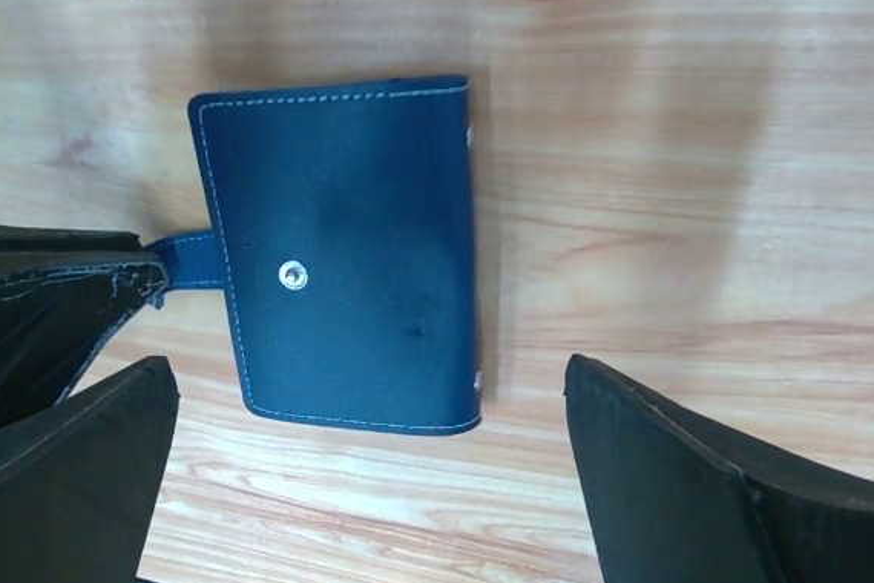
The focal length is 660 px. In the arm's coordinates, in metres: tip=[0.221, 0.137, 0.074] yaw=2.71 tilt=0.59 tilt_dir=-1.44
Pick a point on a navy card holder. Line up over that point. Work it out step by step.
Navy card holder: at (336, 246)
Where the gripper would land: (405, 300)
Gap right in the image ≈ -0.020 m
Gap up in the image ≈ 0.015 m
Image right, in the arm's axes = (cos(yaw), sin(yaw)) = (cos(2.71), sin(2.71)) = (-0.908, 0.418)
Image up, in the arm's axes = (-sin(yaw), cos(yaw)) = (-0.418, -0.908)
Move = gap right × image right + gap up × image up = -0.020 × (-0.908, 0.418) + 0.015 × (-0.418, -0.908) = (0.012, -0.022) m
Target = tip + move = (0.221, 0.137) + (0.012, -0.022) = (0.233, 0.115) m
Length of the move = √(0.012² + (-0.022)²) = 0.025 m
Lined up already (within 0.02 m)? 0.025 ≥ 0.02, so no
